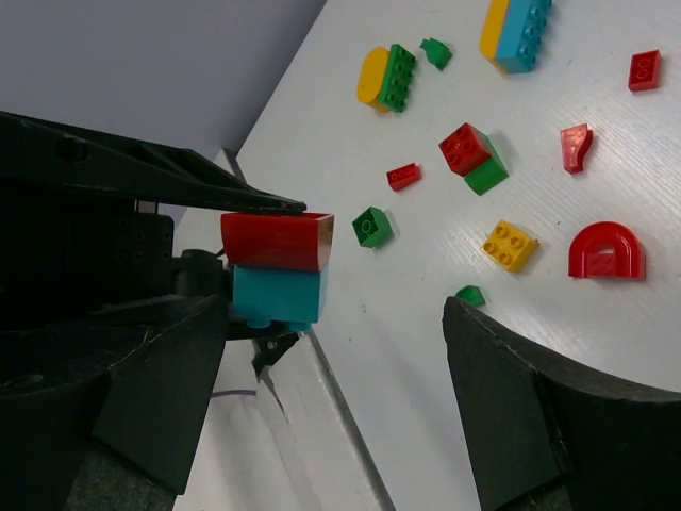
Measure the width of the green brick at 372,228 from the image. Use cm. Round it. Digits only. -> 4
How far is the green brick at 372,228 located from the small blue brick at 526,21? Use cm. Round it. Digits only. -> 23
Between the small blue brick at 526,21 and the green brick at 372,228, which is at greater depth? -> green brick
